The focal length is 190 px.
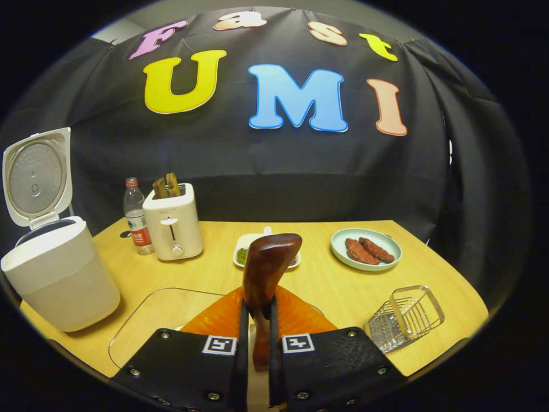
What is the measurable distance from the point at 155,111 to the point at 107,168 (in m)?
0.339

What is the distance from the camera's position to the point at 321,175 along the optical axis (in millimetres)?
623

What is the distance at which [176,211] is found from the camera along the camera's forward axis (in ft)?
1.141

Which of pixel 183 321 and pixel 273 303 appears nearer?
pixel 273 303

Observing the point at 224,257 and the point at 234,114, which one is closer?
the point at 224,257

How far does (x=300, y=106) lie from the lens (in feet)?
1.771

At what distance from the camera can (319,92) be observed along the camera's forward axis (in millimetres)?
525

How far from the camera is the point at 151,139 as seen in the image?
515 millimetres

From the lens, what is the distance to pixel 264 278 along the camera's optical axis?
3.56 inches

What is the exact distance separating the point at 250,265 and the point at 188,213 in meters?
0.330

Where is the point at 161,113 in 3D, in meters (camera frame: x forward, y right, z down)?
(0.480, -0.391, -0.382)

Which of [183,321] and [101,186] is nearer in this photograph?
[183,321]

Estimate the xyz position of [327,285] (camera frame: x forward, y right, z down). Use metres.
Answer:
(0.332, 0.114, 0.184)

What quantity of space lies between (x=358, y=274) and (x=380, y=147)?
0.546 meters

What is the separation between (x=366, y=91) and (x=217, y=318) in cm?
84.9

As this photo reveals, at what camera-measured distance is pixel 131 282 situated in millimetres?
271

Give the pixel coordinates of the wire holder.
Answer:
[404,317]

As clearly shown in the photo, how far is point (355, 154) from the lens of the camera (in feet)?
1.989
